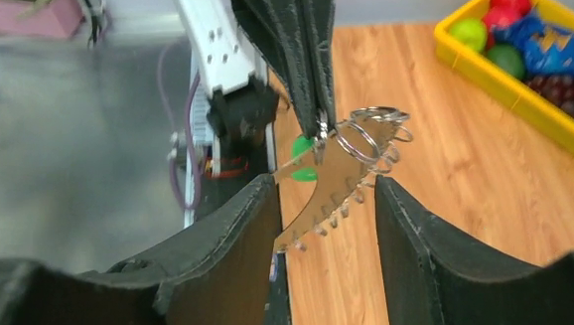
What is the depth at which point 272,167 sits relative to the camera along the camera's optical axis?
0.640 m

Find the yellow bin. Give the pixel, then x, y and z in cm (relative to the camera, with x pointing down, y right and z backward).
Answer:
(547, 129), at (-5.2, 42.0, -64.3)

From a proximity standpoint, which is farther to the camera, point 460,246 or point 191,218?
point 191,218

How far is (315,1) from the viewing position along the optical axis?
15.5cm

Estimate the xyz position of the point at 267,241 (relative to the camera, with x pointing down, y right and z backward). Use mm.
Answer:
(21, -5, -119)

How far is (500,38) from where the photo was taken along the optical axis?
2.243ft

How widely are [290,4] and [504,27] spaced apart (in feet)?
2.178

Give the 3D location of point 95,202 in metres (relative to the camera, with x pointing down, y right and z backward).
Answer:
(0.054, -0.261, -0.620)

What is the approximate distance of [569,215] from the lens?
59.3 centimetres

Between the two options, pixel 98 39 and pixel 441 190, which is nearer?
pixel 441 190

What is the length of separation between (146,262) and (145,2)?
2.632 ft

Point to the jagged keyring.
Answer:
(339, 179)

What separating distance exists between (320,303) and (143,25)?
0.583 metres

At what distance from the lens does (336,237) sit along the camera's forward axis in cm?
58.8

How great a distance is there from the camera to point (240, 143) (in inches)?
22.90

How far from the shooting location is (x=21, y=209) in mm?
617

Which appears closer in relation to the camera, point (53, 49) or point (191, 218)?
point (191, 218)

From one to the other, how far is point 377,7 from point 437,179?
15.57 inches

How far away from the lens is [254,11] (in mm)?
183
